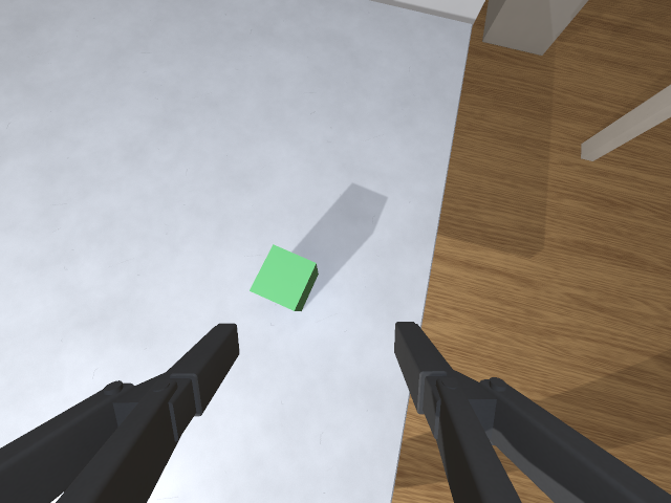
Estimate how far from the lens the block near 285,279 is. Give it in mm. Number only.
223
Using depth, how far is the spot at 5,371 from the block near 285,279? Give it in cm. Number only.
31.3
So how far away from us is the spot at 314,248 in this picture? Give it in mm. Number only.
300
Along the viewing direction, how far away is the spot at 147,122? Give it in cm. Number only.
33.3
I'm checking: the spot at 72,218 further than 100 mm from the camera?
yes
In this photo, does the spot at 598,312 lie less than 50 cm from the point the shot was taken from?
no
